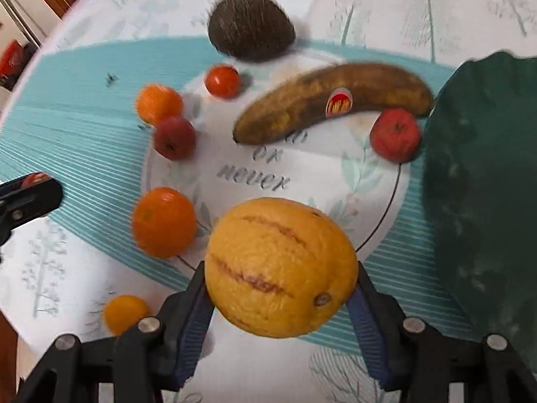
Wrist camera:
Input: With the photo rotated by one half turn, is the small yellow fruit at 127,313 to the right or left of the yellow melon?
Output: right
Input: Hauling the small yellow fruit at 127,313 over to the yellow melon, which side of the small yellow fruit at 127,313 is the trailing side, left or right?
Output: left
